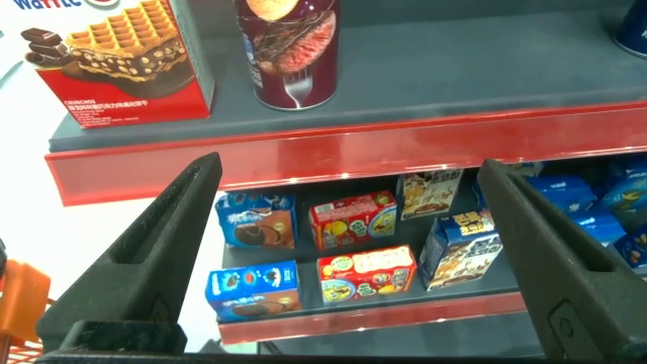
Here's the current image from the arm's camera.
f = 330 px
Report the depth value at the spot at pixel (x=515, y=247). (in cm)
10.4 cm.

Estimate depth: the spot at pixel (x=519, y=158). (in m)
0.234 m.

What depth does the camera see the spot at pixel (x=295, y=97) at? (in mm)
214 mm.

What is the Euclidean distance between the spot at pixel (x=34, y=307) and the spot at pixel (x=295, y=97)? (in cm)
29.8 cm.

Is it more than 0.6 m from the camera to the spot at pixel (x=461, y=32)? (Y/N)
N.

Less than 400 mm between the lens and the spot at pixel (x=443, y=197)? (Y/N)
N.

